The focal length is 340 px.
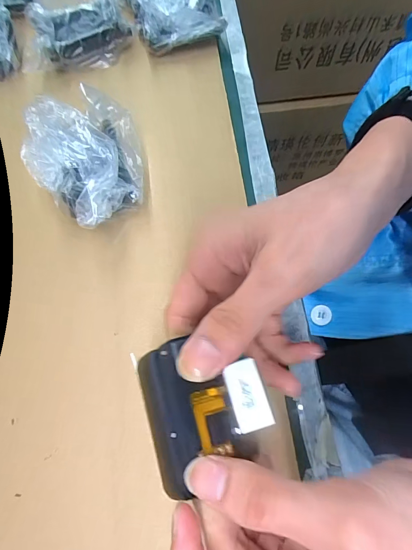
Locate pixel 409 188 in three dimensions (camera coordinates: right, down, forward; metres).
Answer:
(0.122, -0.052, 0.205)

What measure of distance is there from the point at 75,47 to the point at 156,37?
6.8cm

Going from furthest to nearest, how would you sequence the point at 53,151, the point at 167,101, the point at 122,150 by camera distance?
the point at 167,101, the point at 122,150, the point at 53,151

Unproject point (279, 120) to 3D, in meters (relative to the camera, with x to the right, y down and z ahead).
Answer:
(0.118, -0.248, 0.550)

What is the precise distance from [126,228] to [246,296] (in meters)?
0.13

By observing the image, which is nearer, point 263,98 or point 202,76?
point 202,76

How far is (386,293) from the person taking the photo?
305 mm

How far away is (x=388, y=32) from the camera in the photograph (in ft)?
1.44

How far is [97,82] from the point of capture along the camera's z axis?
11.62 inches

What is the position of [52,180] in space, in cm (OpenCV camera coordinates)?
(-10.0, -6.1, 22.2)

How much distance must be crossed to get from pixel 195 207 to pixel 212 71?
0.443ft

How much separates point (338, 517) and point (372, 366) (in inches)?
8.01

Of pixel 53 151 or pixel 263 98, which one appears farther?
pixel 263 98

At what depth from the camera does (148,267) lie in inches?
9.53

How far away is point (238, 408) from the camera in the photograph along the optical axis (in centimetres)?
16.2

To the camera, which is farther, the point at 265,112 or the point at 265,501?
the point at 265,112

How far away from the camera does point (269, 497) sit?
0.13m

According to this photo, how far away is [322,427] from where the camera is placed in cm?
21.7

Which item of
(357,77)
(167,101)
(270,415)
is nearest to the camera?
(270,415)

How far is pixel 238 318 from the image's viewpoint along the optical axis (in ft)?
0.49

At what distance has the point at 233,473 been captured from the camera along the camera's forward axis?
5.53 inches

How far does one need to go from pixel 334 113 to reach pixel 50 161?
478mm

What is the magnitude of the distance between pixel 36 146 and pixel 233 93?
0.577 feet
